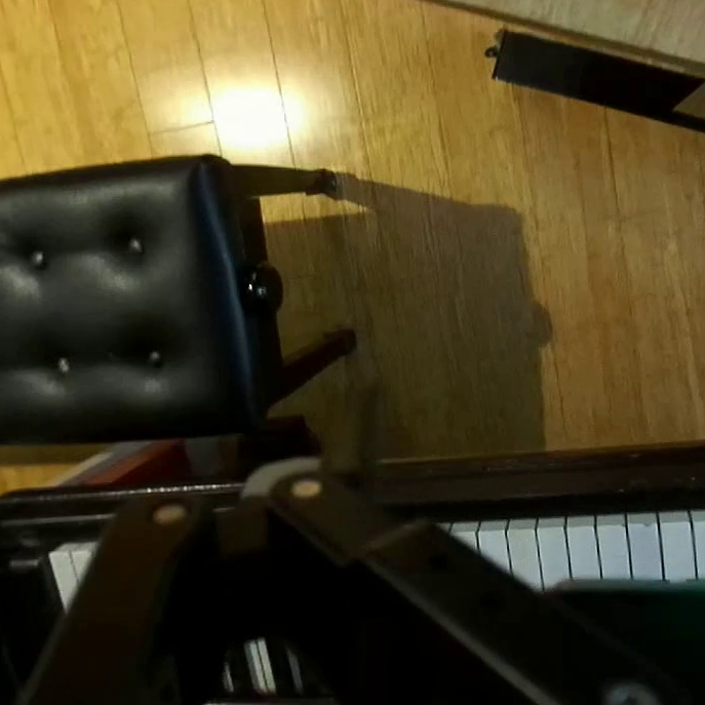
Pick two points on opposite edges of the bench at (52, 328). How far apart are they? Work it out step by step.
Real size ≈ 36.3 cm
Endpoints: (47, 173), (56, 443)
Size in pixels = sqrt((56 - 47)^2 + (443 - 173)^2) = 270 px
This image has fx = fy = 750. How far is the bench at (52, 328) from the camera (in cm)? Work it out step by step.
Depth = focal length * real size / size in pixels = 750 * 36.3 / 270 = 100.8 cm
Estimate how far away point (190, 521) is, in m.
0.106
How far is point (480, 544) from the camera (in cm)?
59.9
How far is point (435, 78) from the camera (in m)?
1.287
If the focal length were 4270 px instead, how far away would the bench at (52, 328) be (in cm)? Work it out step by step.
Depth = focal length * real size / size in pixels = 4270 * 36.3 / 270 = 574.1 cm
